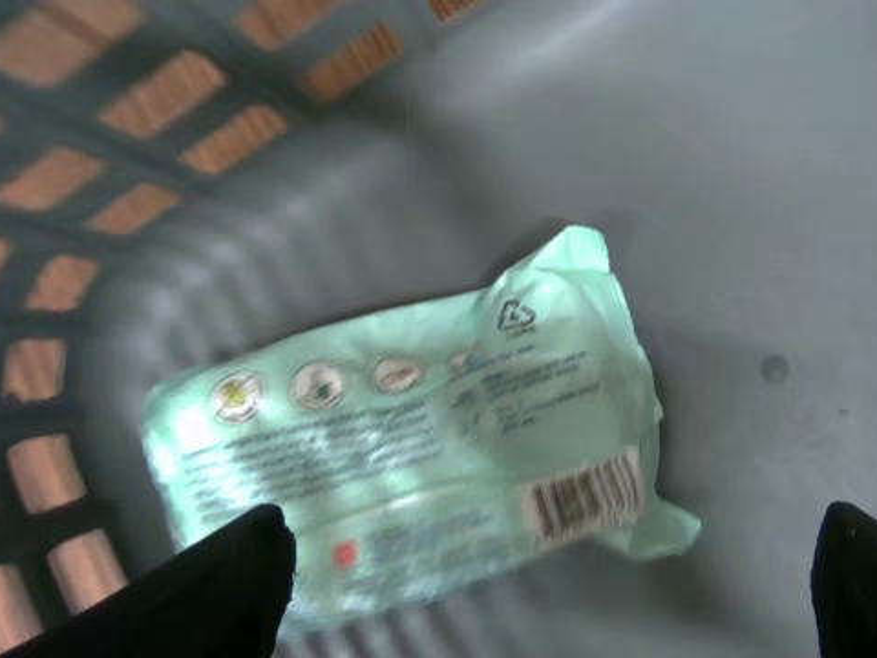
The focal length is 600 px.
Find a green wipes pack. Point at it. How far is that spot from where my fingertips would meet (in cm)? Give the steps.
Where the fingertips would meet: pixel (517, 540), depth ≈ 9.5 cm
Green wipes pack: pixel (437, 426), depth ≈ 14.7 cm
Forward = object depth - fingertip depth = 14.7 - 9.5 = 5.2 cm
Right of the fingertips ≈ -2.0 cm
Down from the fingertips ≈ -1.0 cm
Total distance = √(forward² + right² + down²) = √(5.2² + (-2.0)² + (-1.0)²) = 5.7 cm
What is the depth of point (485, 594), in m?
0.167
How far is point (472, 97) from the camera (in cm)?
16.6
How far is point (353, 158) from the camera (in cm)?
17.1
